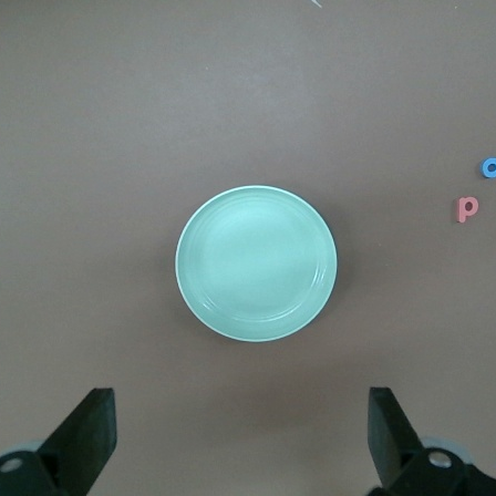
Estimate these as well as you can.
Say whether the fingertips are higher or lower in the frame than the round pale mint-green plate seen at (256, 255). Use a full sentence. In the frame, the fingertips appear lower than the round pale mint-green plate seen at (256, 255).
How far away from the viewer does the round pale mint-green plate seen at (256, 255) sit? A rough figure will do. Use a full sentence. Measured from the camera, the round pale mint-green plate is 55 cm away.
